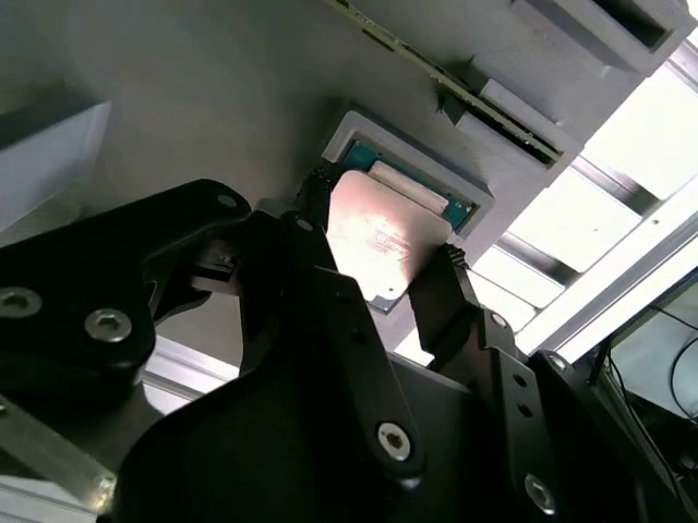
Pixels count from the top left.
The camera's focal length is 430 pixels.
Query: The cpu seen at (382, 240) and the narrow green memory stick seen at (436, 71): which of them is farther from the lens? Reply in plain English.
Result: The cpu, it's more distant.
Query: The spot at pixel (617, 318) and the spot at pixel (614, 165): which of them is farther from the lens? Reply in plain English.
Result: The spot at pixel (617, 318), it's more distant.
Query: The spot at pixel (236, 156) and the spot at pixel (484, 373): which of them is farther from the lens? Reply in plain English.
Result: The spot at pixel (236, 156), it's more distant.
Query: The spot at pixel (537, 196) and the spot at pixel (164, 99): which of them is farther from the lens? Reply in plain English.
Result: The spot at pixel (537, 196), it's more distant.
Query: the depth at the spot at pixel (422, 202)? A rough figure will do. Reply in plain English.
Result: Its depth is about 6 inches.
